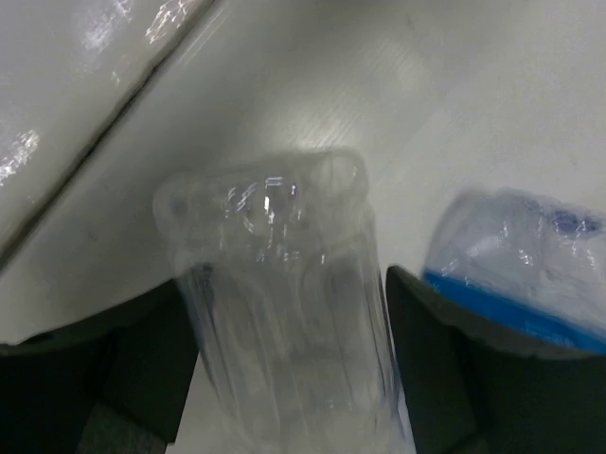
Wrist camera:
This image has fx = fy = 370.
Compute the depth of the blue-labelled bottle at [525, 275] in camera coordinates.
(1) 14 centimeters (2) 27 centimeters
1
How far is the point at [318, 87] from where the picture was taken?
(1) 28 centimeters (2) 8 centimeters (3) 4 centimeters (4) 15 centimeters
4
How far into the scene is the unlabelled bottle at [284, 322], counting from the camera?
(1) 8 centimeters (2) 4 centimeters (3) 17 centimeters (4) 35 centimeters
3
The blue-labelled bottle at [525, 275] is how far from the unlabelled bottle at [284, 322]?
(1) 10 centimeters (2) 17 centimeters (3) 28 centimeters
1
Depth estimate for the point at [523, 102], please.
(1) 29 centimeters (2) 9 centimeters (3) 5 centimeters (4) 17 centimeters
4
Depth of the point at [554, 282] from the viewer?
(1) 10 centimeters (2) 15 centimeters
2
